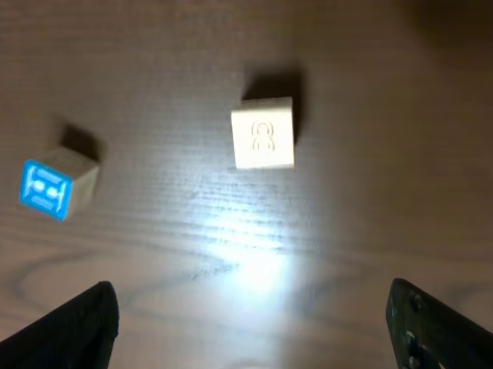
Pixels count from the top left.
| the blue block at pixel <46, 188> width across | 1.2 inches |
